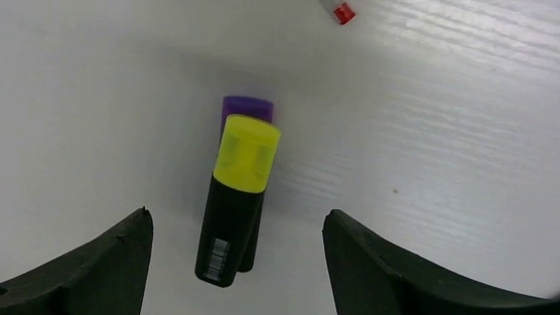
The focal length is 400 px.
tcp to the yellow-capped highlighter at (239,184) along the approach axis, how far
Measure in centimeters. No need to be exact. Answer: 3
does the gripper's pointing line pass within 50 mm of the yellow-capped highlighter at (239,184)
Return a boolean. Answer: True
